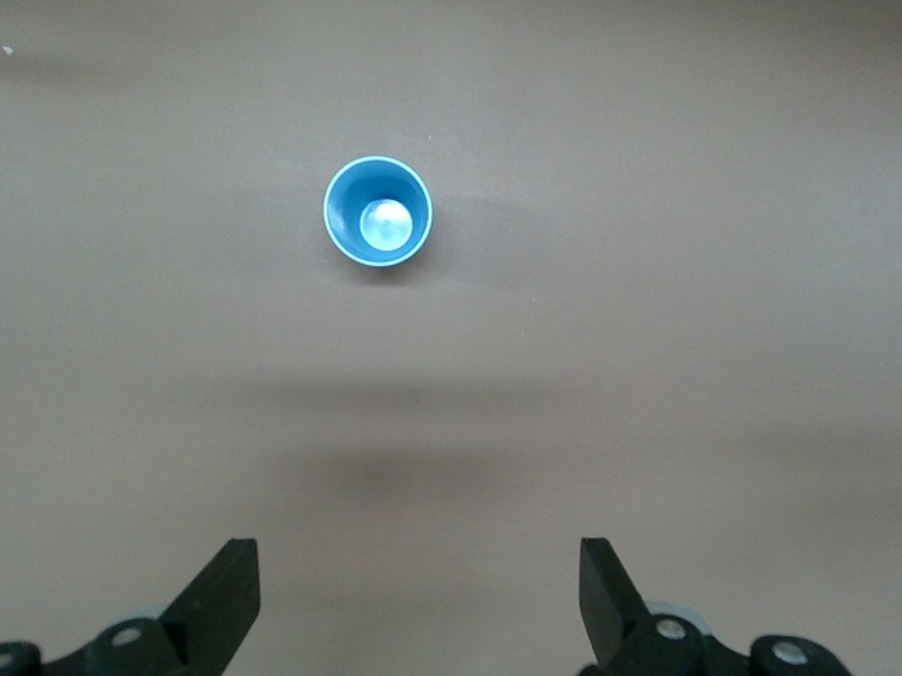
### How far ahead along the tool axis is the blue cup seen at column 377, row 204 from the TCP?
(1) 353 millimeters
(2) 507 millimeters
(1)

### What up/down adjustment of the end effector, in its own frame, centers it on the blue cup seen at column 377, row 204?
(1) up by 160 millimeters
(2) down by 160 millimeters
(1)

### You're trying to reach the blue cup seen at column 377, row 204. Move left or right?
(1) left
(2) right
(1)

